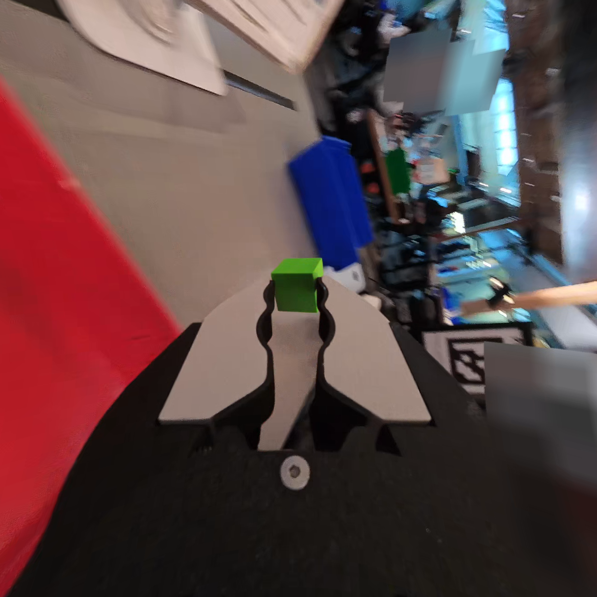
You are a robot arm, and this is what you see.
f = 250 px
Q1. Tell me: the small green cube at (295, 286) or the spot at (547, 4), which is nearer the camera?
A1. the small green cube at (295, 286)

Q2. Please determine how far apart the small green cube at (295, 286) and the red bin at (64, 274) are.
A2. 17.4cm

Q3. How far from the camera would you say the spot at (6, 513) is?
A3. 16.5cm

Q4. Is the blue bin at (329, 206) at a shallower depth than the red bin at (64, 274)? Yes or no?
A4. no

